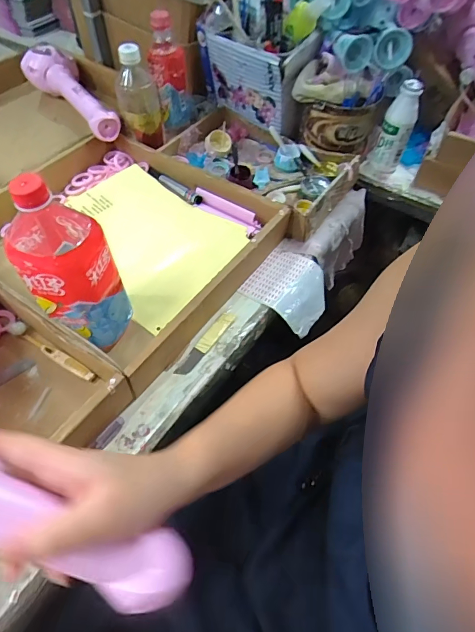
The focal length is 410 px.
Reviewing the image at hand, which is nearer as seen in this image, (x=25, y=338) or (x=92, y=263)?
(x=92, y=263)

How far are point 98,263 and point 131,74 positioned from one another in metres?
0.388

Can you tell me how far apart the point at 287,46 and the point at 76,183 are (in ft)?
1.379

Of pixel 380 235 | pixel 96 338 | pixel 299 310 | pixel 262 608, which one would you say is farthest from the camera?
pixel 380 235

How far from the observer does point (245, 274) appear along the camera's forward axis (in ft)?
1.905

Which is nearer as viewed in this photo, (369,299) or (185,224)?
(369,299)

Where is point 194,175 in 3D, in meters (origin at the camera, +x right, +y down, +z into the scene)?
(-0.072, -0.232, 0.679)

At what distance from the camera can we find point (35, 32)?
3.250 feet

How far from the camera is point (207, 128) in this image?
2.508 feet

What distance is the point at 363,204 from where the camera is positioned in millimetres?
729

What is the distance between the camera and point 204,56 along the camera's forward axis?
72.4cm

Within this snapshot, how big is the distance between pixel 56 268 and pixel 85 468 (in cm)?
21.3

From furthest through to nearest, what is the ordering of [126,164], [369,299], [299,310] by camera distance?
[126,164]
[299,310]
[369,299]

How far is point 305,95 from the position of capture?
2.213 feet

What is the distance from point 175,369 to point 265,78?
1.658ft

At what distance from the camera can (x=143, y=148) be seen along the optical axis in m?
0.698

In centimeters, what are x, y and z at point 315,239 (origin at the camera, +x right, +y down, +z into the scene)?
(12.1, -11.9, 64.1)

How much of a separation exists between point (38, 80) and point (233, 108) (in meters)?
0.391

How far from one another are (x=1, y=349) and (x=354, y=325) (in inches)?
16.77

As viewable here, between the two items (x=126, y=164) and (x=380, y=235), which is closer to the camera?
(x=126, y=164)

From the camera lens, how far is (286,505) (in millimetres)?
421

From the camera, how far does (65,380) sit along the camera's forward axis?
1.593 feet

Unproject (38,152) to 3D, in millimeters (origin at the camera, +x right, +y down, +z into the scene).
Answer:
(-358, -296, 745)
